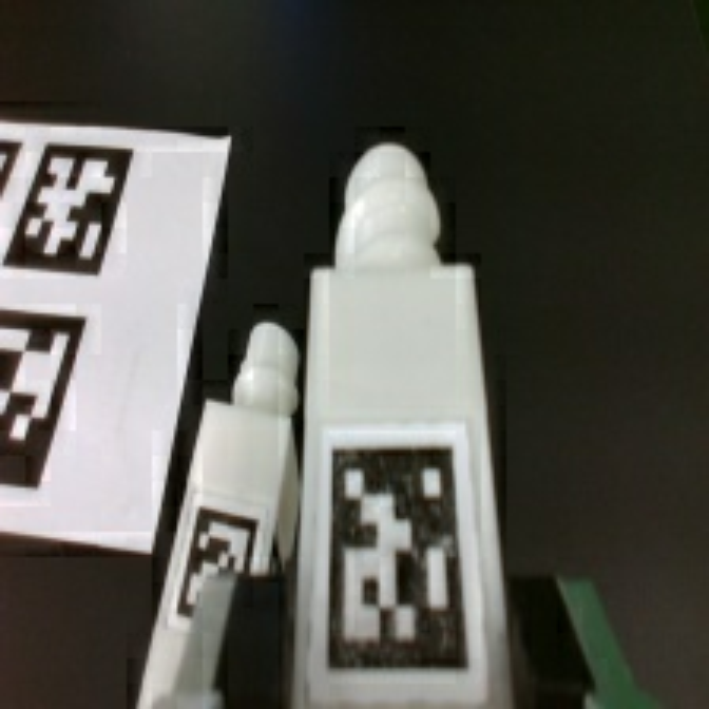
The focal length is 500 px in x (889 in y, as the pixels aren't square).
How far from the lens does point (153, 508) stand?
193 millimetres

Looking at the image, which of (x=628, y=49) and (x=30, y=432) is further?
(x=628, y=49)

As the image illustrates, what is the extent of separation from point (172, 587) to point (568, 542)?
0.14 metres

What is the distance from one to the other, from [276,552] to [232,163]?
0.450ft

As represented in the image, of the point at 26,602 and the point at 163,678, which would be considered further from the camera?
the point at 26,602

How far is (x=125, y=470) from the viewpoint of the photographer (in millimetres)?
199

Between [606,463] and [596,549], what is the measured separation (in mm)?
22

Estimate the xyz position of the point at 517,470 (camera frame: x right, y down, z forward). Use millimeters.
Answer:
(62, 27, 197)

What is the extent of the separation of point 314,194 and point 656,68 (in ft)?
0.65

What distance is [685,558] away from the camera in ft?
0.61

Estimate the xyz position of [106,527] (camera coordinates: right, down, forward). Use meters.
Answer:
(-0.096, 0.038, 0.190)

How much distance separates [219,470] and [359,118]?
0.15 meters

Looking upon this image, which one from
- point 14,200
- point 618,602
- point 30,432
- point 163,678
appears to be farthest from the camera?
point 14,200

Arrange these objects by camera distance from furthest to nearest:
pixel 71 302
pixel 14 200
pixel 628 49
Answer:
pixel 628 49 > pixel 14 200 > pixel 71 302

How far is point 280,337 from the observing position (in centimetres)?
19.3

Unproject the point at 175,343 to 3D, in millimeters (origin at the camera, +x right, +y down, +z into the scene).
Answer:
(-81, -1, 220)

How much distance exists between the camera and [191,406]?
209 millimetres

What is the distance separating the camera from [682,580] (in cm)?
18.2

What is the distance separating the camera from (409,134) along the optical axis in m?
0.27

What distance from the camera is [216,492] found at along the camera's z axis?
162 mm

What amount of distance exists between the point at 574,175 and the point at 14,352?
0.27m

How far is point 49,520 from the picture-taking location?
0.628 feet

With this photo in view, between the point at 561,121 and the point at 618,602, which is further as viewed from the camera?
the point at 561,121
